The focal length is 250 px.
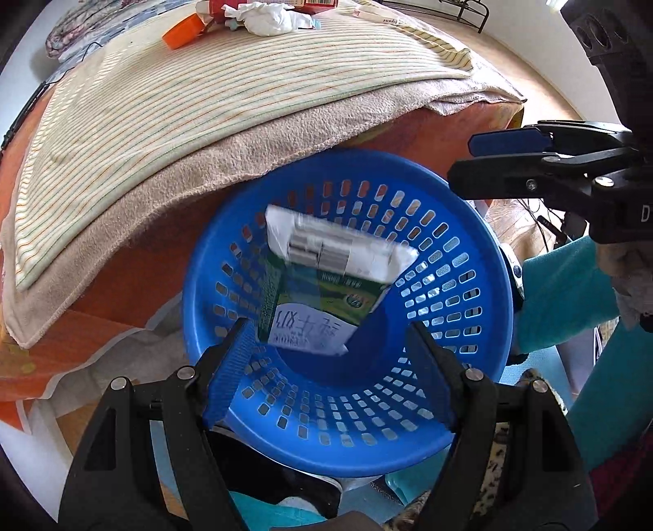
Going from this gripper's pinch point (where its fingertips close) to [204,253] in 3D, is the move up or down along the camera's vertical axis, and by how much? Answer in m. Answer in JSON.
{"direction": "up", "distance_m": 0.038}

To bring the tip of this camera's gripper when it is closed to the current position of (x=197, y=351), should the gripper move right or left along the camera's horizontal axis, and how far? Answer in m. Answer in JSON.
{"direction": "left", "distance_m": 0.082}

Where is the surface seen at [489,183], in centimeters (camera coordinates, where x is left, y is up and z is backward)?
(-6.8, 3.1, -8.7)

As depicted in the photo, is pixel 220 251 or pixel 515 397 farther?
pixel 220 251

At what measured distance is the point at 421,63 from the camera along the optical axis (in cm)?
18.6

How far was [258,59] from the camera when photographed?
0.154m

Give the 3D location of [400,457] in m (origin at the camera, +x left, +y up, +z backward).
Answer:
(-0.049, -0.134, -0.124)

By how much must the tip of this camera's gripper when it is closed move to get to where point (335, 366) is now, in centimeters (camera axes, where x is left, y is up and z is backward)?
(-1.0, -10.4, -16.9)

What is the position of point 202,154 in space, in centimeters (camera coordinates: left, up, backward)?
(6.8, 5.6, -11.7)

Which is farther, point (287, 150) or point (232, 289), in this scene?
point (232, 289)

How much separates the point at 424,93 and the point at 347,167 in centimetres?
9.5

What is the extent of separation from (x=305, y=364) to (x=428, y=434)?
0.582ft

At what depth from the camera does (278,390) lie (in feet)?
0.761

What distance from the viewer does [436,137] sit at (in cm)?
23.6

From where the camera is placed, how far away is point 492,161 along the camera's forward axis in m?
0.081

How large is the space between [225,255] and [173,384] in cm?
13.7

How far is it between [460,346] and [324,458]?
6.25 inches

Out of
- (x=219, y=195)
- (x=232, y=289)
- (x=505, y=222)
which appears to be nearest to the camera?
(x=219, y=195)

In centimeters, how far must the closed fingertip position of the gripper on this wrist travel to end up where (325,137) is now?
10.8

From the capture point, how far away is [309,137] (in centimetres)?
13.7

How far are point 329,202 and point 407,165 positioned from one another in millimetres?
91

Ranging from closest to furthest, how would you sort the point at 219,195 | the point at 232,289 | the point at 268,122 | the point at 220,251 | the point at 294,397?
the point at 268,122 < the point at 219,195 < the point at 220,251 < the point at 232,289 < the point at 294,397

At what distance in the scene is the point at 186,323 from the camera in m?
0.142

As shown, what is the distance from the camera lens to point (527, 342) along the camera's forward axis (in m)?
0.327

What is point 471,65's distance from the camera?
0.196m

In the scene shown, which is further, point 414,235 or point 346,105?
point 414,235

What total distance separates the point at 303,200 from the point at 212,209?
9.6cm
